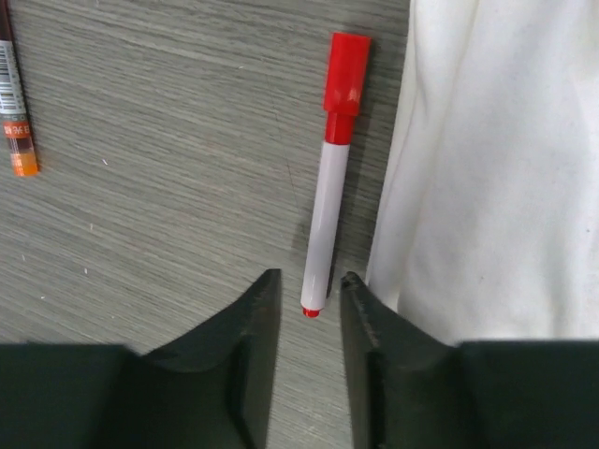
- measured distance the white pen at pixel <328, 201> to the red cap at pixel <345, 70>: 44 millimeters.
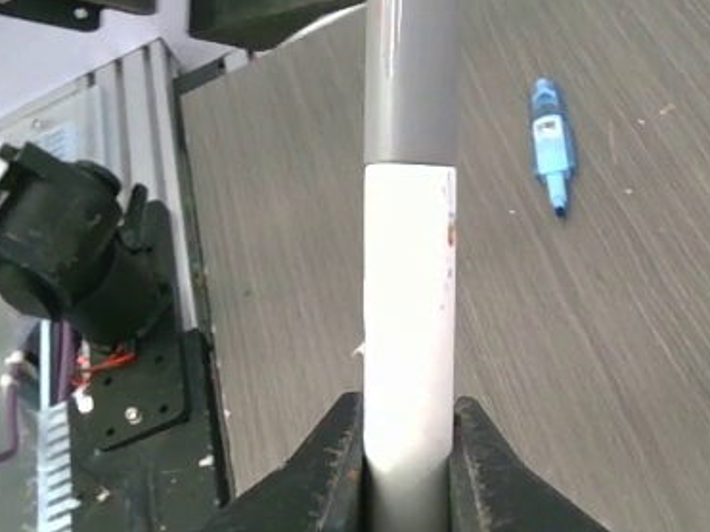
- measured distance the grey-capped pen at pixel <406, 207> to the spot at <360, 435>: 36 millimeters.
